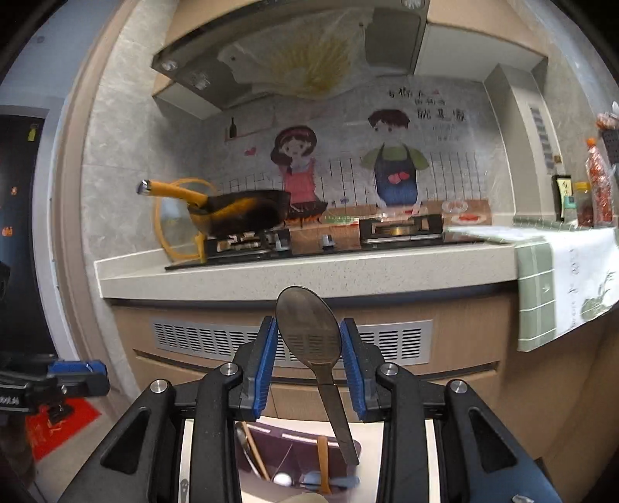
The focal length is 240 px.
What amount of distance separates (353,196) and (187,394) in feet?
2.876

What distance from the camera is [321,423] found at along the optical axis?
39.3cm

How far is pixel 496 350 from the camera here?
0.980 ft

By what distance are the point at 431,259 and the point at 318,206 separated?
2.164ft

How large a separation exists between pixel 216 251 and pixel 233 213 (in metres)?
0.146

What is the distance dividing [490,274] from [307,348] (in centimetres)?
30.1

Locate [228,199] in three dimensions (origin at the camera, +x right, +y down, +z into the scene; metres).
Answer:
(-0.190, -0.153, 0.539)

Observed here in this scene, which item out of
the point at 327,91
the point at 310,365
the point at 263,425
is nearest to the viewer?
the point at 310,365

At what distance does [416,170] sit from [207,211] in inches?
28.98

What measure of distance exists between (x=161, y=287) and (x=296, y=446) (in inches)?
14.76

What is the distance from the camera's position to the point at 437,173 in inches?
30.29

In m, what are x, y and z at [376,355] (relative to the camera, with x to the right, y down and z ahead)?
(0.028, 0.037, 0.089)

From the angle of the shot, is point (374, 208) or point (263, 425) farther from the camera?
point (374, 208)

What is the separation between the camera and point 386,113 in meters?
0.773

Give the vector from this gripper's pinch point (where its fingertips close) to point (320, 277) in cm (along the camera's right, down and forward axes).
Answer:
(1.7, -1.6, 20.0)

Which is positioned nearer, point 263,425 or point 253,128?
point 263,425

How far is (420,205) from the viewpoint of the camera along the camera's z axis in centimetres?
80.9

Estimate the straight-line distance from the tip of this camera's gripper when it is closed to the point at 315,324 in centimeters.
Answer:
0.4

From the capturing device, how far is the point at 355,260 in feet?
1.030

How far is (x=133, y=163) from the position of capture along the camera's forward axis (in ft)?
1.953

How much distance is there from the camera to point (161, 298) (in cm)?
41.2

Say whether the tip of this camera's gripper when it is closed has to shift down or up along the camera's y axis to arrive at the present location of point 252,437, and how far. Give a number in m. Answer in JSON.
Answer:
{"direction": "down", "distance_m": 0.225}

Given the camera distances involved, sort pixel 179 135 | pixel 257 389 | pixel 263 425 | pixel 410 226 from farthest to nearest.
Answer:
pixel 179 135, pixel 410 226, pixel 263 425, pixel 257 389

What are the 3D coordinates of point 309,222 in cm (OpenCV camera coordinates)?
(0.6, -15.5, 92.0)

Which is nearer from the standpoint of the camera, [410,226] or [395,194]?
[410,226]

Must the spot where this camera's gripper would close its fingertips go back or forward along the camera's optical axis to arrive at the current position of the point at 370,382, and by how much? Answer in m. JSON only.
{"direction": "back", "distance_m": 0.056}

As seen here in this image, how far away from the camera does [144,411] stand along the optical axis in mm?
51
